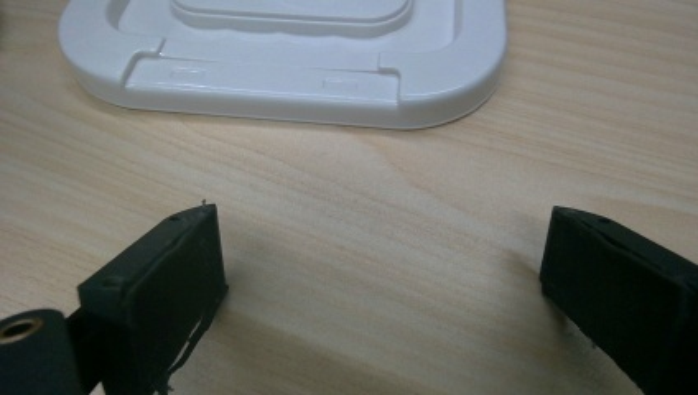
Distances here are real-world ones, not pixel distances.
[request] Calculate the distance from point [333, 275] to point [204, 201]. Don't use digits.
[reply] Two inches.
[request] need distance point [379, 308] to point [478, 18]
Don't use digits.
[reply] Four inches.
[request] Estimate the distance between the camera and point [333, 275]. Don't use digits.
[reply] Four inches.
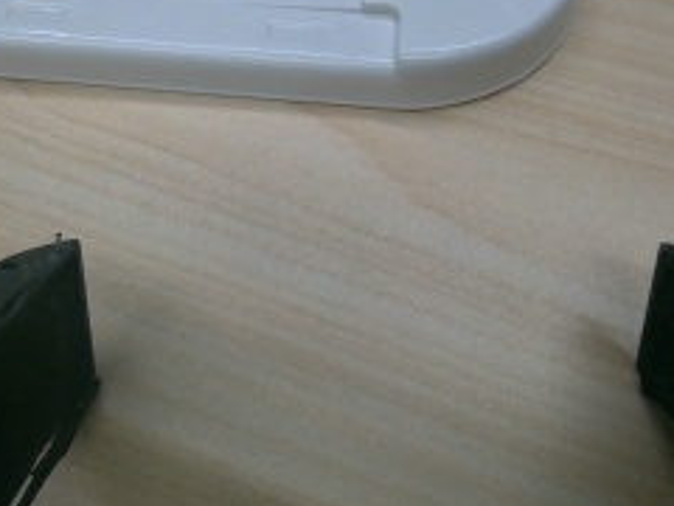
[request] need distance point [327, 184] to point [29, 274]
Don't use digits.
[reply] Two inches.
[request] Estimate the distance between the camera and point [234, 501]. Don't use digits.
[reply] Four inches.
